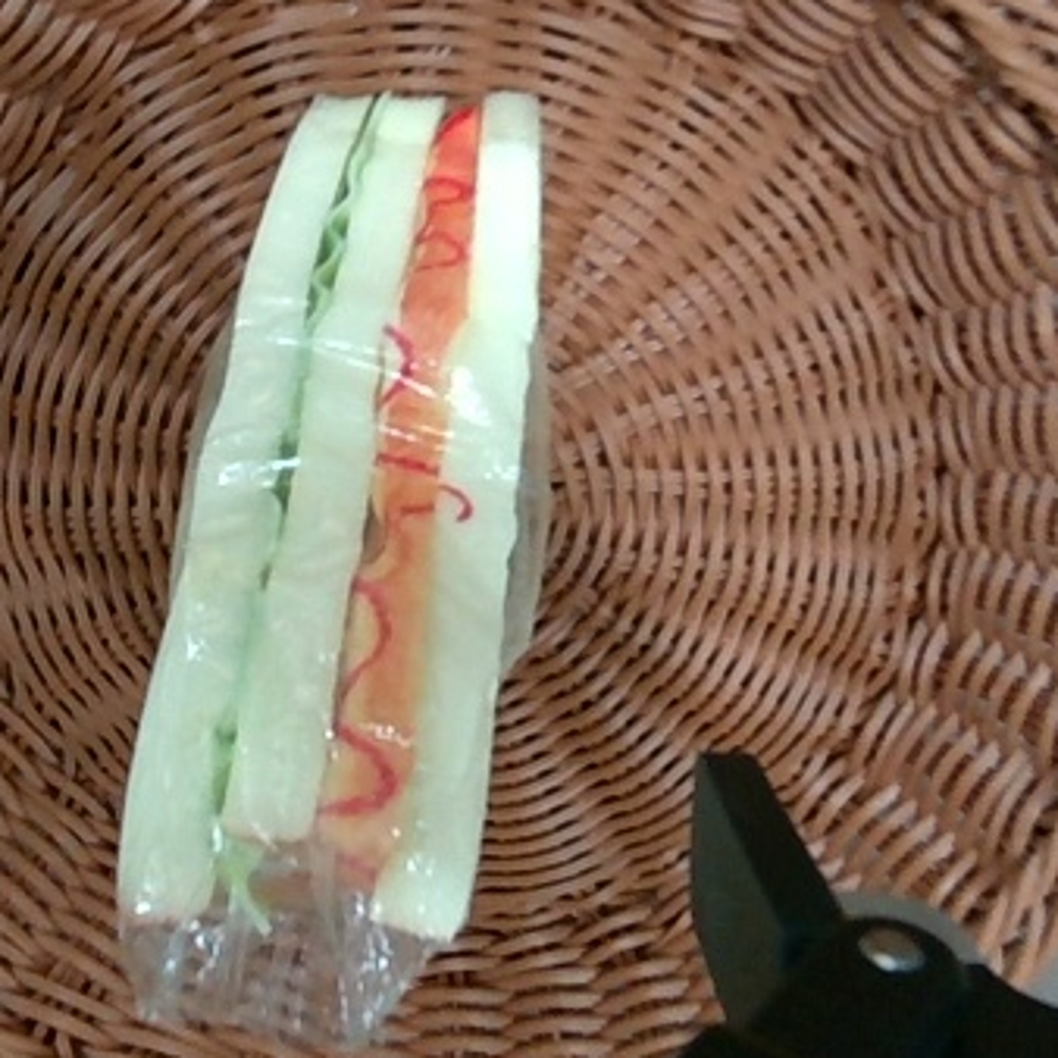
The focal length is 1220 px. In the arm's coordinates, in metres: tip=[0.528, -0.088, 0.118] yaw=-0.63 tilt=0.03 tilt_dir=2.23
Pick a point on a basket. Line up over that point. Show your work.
Basket: at (896, 151)
Where the gripper would land: (344, 774)
Error right in the image ≈ 0.101 m
Error up in the image ≈ 0.084 m
Image right, in the arm's axes = (cos(yaw), sin(yaw)) = (cos(-0.63), sin(-0.63)) = (0.808, -0.589)
Image up, in the arm's axes = (-sin(yaw), cos(yaw)) = (0.589, 0.808)
Move = error right · image right + error up · image up = 0.101 · (0.808, -0.589) + 0.084 · (0.589, 0.808) = (0.131, 0.008) m
Goal = tip + move = (0.528, -0.088) + (0.131, 0.008) = (0.659, -0.080) m
Length of the move = √(0.131² + 0.008²) = 0.131 m
Already lined up (within 0.02 m)? 0.131 ≥ 0.02, so no
